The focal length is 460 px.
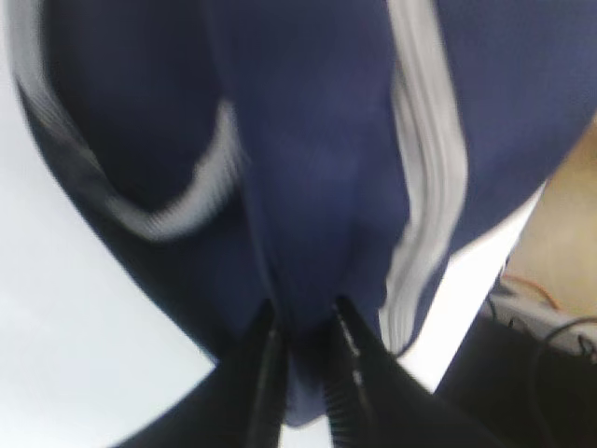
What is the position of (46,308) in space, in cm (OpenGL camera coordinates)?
(-16.3, -6.4, -30.0)

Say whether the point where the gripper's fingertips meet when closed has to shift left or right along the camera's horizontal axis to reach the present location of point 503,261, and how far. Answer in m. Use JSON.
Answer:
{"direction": "right", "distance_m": 0.148}

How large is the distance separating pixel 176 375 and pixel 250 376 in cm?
24.9

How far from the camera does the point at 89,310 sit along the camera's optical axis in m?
0.303

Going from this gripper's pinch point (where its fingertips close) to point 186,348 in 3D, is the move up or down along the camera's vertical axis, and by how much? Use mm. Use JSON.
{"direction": "down", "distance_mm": 58}

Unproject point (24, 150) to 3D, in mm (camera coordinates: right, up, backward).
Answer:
(-185, 39, -314)

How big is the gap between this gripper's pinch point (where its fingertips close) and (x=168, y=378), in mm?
217

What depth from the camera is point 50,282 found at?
30.3 cm

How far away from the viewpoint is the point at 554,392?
0.639 metres

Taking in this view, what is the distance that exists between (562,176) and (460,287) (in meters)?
1.041

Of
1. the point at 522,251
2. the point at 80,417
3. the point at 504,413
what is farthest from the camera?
the point at 522,251

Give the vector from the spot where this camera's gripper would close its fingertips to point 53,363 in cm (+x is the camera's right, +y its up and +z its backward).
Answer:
(-15.9, -6.3, -17.5)

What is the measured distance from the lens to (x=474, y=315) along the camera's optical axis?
0.336 m

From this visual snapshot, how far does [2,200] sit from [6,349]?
9.7 centimetres

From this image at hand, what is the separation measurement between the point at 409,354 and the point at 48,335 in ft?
0.792

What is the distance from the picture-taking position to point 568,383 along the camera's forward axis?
63.9 centimetres

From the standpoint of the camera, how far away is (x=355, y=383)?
79mm

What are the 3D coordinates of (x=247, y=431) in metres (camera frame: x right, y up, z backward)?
(-0.007, -0.031, -0.064)

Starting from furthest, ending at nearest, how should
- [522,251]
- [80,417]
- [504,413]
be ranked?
[522,251], [504,413], [80,417]

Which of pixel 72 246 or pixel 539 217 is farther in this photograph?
pixel 539 217

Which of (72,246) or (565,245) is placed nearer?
(72,246)

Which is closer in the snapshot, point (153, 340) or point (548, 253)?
point (153, 340)

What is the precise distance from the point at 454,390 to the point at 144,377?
0.567 metres

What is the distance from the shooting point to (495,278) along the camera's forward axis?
1.112ft

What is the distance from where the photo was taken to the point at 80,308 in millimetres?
302

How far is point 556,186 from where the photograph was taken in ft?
3.910

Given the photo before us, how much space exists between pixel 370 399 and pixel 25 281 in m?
0.296
